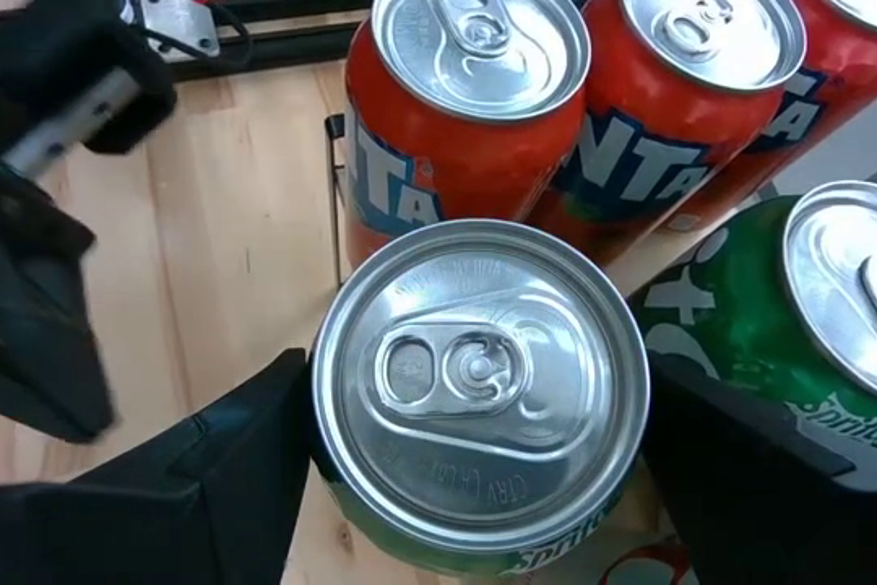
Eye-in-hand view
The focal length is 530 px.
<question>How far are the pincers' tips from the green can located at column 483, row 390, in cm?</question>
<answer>2.1 cm</answer>
